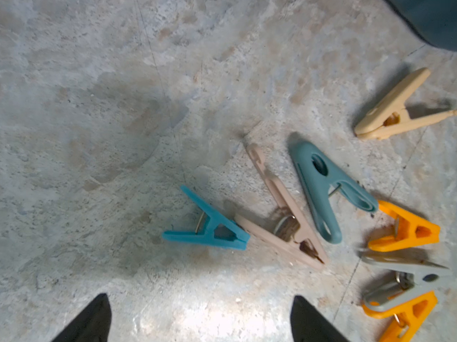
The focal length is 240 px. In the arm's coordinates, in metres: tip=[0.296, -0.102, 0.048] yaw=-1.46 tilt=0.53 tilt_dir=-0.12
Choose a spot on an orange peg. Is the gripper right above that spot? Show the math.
Orange peg: at (418, 231)
Spot straight below the gripper: (191, 264)
Error right in the picture: about 0.150 m
Error up in the picture: about 0.012 m
Picture right, in the arm's axes = (cos(yaw), sin(yaw)) = (cos(-1.46), sin(-1.46)) = (0.111, -0.994)
Picture up, in the arm's axes = (-sin(yaw), cos(yaw)) = (0.994, 0.111)
Move = error right * picture right + error up * picture up = 0.150 * (0.111, -0.994) + 0.012 * (0.994, 0.111) = (0.029, -0.148) m
Target = tip + move = (0.296, -0.102) + (0.029, -0.148) = (0.325, -0.250) m
Length of the move = sqrt(0.029^2 + (-0.148)^2) = 0.151 m
Lined up (within 0.02 m)? 0.151 >= 0.02, so no
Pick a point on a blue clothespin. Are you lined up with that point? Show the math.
Blue clothespin: at (217, 224)
Spot straight below the gripper: (191, 264)
Error right in the picture: about 0.014 m
Error up in the picture: about 0.023 m
Picture right, in the arm's axes = (cos(yaw), sin(yaw)) = (cos(-1.46), sin(-1.46)) = (0.111, -0.994)
Picture up, in the arm's axes = (-sin(yaw), cos(yaw)) = (0.994, 0.111)
Move = error right * picture right + error up * picture up = 0.014 * (0.111, -0.994) + 0.023 * (0.994, 0.111) = (0.024, -0.011) m
Target = tip + move = (0.296, -0.102) + (0.024, -0.011) = (0.320, -0.113) m
Length of the move = sqrt(0.024^2 + (-0.011)^2) = 0.026 m
Lined up (within 0.02 m)? 0.026 >= 0.02, so no
